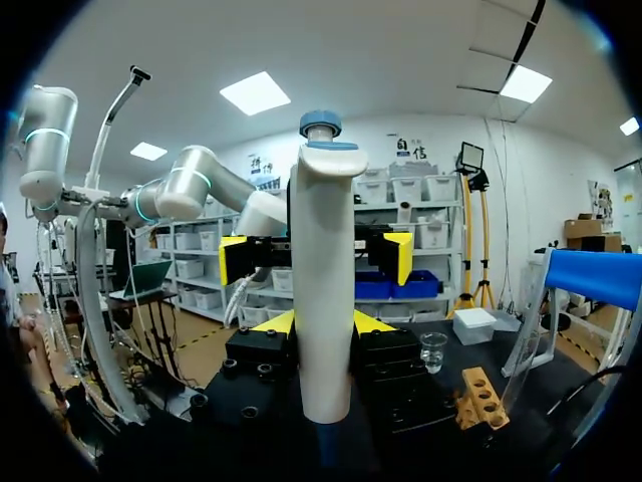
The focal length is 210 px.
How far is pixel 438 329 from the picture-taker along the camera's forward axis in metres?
0.566

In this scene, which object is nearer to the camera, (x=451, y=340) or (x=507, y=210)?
(x=451, y=340)

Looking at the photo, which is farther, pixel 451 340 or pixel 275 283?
pixel 275 283

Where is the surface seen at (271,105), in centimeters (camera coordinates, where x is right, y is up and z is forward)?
(-62.8, 149.8, 206.9)

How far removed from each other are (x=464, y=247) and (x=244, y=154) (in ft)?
10.255

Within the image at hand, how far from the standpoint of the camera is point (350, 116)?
242.7 cm

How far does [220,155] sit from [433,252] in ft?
11.173

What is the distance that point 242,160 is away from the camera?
2.925 m

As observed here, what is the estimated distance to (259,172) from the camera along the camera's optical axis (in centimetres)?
282.0

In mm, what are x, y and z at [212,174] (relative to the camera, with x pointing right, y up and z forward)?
(-300, 162, 487)

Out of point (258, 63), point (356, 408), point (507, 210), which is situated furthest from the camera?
point (507, 210)

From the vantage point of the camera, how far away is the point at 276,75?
1.591m

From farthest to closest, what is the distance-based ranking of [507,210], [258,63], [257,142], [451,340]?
[257,142]
[507,210]
[258,63]
[451,340]

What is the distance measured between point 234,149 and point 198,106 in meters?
1.160

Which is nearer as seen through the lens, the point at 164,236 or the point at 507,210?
the point at 507,210

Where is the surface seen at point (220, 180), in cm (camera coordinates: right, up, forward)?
(-28.7, 15.0, 51.4)

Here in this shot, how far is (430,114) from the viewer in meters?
2.159

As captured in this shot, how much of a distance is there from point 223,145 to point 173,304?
2.809 meters

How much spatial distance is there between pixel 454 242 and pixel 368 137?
1.610 meters

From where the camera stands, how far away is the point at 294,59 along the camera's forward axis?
1.384 metres

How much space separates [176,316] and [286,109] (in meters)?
3.210

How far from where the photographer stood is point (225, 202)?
1.844 feet

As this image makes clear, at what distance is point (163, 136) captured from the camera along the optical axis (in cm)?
223.1
